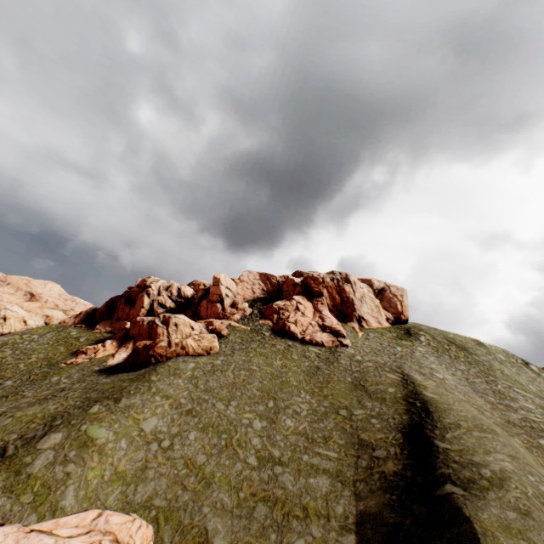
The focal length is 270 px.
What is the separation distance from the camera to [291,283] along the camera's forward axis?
5472 cm

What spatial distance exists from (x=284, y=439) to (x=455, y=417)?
1411cm

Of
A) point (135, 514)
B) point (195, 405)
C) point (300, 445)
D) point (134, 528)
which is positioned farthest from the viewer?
point (195, 405)

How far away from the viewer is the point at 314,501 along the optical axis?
674 inches

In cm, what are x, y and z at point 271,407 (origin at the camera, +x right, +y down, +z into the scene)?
(-4, 1329, 2666)

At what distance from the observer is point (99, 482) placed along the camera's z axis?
55.7 ft

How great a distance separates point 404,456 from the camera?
62.5ft

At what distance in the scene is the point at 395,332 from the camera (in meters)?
50.8

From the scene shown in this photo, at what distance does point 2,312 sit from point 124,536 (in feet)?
164

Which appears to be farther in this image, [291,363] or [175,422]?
[291,363]

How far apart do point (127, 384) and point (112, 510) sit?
11637mm

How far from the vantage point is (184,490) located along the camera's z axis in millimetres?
17609

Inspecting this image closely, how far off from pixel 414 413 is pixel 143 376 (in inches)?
1028

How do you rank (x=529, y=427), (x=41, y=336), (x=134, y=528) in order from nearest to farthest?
(x=134, y=528)
(x=529, y=427)
(x=41, y=336)

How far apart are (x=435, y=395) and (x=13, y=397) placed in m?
41.6

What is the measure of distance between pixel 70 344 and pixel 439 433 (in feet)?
161

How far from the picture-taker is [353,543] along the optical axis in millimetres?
14406

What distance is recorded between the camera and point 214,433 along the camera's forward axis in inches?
886

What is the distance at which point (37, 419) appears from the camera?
69.7 ft

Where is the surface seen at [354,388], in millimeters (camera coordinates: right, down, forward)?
(9330, 13293, 30938)

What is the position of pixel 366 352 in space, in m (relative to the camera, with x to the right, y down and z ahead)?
(14.35, 12.16, 41.19)

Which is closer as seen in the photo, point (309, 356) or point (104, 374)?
point (104, 374)

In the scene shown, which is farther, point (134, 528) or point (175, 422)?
point (175, 422)
